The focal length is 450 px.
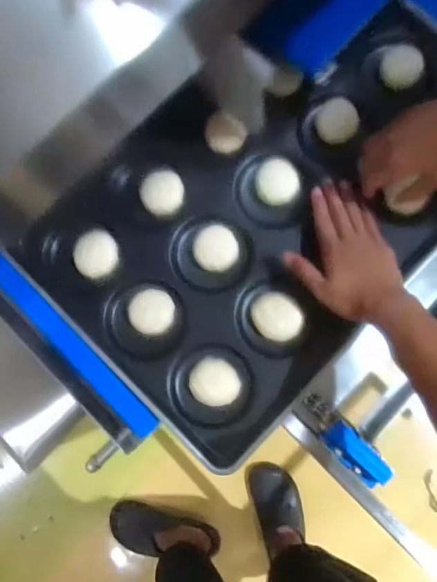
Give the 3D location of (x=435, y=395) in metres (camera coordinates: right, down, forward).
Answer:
(0.183, 0.087, 0.380)

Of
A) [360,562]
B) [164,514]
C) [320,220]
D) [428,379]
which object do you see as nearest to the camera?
[428,379]

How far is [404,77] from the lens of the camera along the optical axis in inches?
23.79

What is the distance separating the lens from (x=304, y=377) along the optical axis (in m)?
0.541

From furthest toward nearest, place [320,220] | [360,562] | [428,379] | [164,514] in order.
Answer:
[164,514] > [360,562] > [320,220] > [428,379]

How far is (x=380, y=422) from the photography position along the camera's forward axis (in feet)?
1.809

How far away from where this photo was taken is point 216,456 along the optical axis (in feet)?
1.700

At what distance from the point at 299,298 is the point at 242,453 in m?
0.196

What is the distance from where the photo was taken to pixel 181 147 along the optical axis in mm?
612

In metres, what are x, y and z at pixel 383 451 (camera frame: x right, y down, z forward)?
(0.315, 0.305, 0.861)

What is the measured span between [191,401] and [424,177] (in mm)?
379

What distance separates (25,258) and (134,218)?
14.4cm

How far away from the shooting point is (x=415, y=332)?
0.398m

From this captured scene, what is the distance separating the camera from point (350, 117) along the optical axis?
588 mm

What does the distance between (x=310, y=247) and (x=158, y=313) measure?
0.690ft

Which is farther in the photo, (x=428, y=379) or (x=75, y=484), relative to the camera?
(x=75, y=484)

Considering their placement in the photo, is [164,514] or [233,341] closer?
[233,341]

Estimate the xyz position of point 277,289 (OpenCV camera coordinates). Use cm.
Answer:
(7.4, -0.2, 56.5)

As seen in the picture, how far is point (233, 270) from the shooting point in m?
0.571

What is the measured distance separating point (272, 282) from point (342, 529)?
869 mm

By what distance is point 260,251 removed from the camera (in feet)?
1.881

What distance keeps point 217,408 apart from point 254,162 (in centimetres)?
32.1

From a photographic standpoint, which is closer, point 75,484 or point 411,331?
point 411,331
